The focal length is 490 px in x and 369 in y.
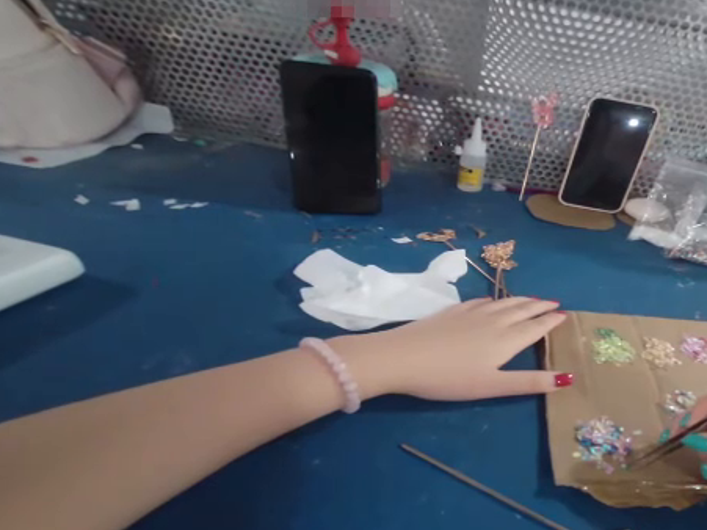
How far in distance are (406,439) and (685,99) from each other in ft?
4.484

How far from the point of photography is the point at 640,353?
29.8 centimetres

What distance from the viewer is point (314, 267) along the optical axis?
0.397 metres

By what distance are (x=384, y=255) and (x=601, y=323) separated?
0.669 ft

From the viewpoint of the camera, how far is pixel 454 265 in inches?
14.79

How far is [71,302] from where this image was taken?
0.399m

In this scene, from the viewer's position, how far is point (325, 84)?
49.5 cm

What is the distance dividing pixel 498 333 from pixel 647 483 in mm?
143

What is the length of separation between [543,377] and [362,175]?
1.068 ft

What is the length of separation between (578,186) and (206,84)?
1780 mm

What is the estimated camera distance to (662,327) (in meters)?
0.326

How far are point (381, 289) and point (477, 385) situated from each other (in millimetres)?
122

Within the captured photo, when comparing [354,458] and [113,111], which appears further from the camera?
[113,111]

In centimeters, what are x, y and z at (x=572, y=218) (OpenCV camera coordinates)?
(23.3, -7.3, 51.4)

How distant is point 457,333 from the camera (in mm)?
300

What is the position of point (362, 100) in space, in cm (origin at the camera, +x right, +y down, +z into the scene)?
(1.2, -19.4, 49.2)

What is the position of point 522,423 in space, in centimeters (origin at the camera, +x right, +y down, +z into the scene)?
(9.0, 12.0, 25.9)

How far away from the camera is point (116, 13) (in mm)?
2406

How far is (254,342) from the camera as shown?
34.9cm
